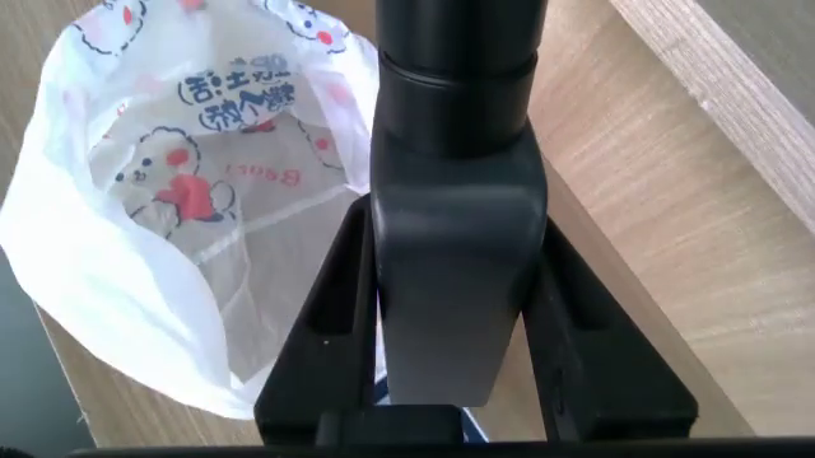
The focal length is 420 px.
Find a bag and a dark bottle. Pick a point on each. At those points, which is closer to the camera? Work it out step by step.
Bag: pixel (191, 173), depth ≈ 35.0 cm
Dark bottle: pixel (456, 167), depth ≈ 8.1 cm
Comparison: 8.1 < 35.0
Closer: dark bottle
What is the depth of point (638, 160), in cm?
39.5
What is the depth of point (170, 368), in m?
0.21
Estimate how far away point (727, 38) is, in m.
0.18
